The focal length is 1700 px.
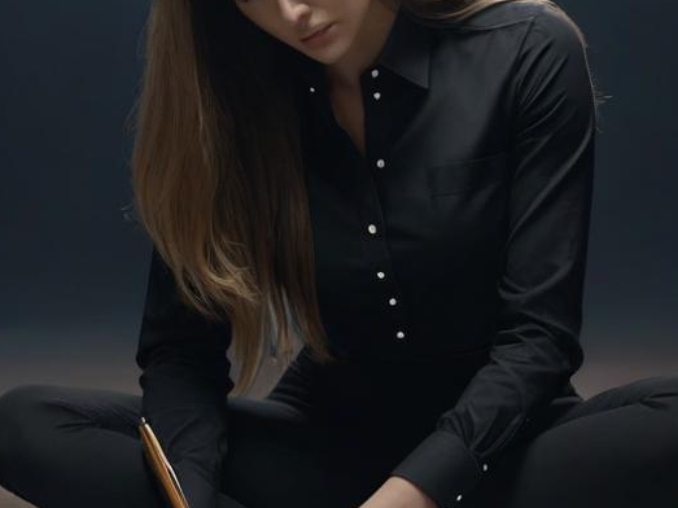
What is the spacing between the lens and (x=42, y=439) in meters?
1.69

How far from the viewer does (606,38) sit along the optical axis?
7884 millimetres

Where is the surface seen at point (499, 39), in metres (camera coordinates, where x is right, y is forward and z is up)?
(0.16, 1.68, 0.21)

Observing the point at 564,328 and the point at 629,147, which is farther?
the point at 629,147

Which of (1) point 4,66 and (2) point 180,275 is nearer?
(2) point 180,275

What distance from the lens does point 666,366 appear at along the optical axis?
4.40 m

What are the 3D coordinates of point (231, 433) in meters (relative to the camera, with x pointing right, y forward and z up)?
(-0.11, 1.73, -0.18)

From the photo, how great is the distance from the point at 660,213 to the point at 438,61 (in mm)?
6261

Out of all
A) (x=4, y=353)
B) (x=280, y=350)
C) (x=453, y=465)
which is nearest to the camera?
(x=453, y=465)

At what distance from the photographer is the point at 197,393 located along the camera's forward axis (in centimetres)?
170

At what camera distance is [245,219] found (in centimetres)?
169

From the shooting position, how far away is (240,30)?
1.71 meters

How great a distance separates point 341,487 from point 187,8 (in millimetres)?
502

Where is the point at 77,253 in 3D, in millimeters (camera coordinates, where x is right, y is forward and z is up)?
(-1251, 8126, 3)

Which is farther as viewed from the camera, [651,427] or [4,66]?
[4,66]

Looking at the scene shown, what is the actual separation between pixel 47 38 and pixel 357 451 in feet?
22.2

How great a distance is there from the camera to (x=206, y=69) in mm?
1670

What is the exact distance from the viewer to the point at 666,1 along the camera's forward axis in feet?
25.6

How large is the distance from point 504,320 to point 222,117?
13.6 inches

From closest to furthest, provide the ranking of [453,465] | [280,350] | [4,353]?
[453,465] < [280,350] < [4,353]

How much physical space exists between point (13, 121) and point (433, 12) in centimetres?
673

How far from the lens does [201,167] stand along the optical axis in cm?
165

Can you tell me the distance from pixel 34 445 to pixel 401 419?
37 centimetres
